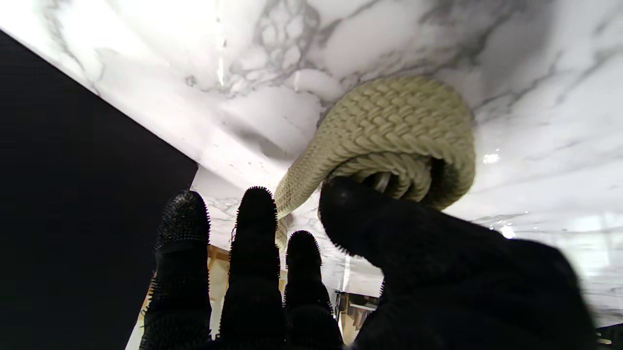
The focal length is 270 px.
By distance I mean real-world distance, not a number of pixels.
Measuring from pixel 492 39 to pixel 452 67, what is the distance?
0.043ft

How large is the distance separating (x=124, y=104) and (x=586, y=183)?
24.7 cm

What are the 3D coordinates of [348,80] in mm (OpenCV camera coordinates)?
(17, -37, 101)

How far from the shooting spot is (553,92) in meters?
0.090

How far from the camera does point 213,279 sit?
81.4cm

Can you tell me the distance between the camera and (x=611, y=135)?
0.101m

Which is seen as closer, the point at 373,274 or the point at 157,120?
the point at 157,120

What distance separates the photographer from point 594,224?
0.545ft

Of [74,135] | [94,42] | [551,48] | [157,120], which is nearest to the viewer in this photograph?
[551,48]

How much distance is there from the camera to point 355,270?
0.520 metres

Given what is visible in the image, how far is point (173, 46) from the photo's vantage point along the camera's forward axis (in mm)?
104

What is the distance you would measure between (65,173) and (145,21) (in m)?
0.090

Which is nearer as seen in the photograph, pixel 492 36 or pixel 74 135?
pixel 492 36

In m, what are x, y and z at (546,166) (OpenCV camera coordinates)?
(0.115, -0.005, 0.125)

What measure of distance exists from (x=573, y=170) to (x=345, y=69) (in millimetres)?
120

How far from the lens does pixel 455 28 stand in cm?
7.7

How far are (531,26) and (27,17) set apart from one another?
179 millimetres

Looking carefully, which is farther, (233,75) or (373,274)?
(373,274)

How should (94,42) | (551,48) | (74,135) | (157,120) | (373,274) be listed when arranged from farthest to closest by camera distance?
(373,274), (157,120), (74,135), (94,42), (551,48)

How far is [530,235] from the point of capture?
0.200 m

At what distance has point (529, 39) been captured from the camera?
0.076 meters

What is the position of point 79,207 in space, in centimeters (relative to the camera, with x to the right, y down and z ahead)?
(-11.7, 1.5, 13.6)

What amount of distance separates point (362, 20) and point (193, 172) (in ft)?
0.524
